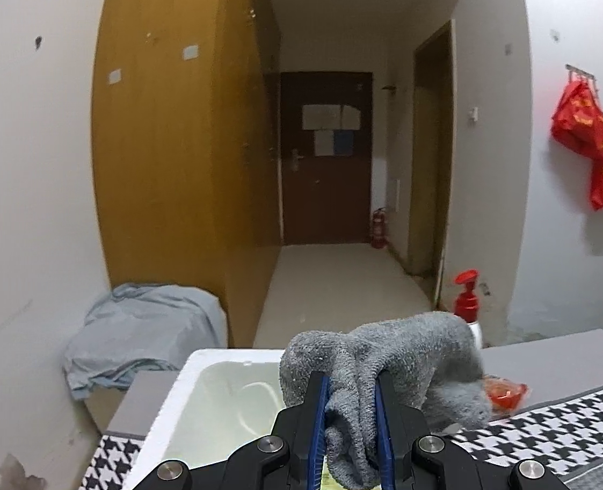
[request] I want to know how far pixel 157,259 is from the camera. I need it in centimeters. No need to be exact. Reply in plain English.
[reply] The estimated depth of pixel 157,259 from the camera is 137 cm.
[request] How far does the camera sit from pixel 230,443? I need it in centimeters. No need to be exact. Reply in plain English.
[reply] Pixel 230,443 is at a depth of 25 cm.
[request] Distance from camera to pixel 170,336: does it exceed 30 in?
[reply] yes
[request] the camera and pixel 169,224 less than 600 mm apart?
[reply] no
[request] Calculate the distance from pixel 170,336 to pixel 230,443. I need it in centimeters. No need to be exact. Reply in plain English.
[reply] The actual distance between pixel 170,336 and pixel 230,443 is close to 91 cm.
